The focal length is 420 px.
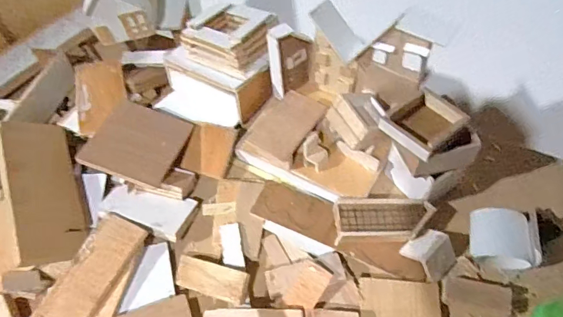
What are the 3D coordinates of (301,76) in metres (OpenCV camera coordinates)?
(0.027, -0.110, 0.559)

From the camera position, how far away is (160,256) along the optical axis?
17.96 inches

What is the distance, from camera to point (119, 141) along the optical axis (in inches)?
19.75

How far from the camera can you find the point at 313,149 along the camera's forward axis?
1.593 feet

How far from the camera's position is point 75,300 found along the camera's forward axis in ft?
1.38

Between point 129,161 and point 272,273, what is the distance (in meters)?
0.21

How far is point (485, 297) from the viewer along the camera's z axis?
0.41m

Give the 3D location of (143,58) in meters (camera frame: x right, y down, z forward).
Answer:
(-0.213, -0.156, 0.645)

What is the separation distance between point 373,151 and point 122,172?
292 millimetres

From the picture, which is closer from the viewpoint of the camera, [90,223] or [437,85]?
[90,223]

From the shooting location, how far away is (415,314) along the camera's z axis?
40.9 cm

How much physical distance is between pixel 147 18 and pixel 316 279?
401mm

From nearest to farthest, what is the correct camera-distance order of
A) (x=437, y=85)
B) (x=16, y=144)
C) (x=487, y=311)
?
1. (x=487, y=311)
2. (x=16, y=144)
3. (x=437, y=85)

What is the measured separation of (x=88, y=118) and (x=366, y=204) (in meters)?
0.36

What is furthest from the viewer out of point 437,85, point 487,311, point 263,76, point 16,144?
point 437,85

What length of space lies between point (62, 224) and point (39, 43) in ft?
1.01

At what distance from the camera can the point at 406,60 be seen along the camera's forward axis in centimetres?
44.5

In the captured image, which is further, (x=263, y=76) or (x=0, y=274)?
(x=263, y=76)

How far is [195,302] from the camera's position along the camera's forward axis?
44.1cm

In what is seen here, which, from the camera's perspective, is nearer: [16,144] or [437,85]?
[16,144]

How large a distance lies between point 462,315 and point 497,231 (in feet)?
0.30

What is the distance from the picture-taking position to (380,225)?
44.7 centimetres

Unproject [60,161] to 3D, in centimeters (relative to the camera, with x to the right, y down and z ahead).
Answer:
(-26.0, 0.4, 49.1)
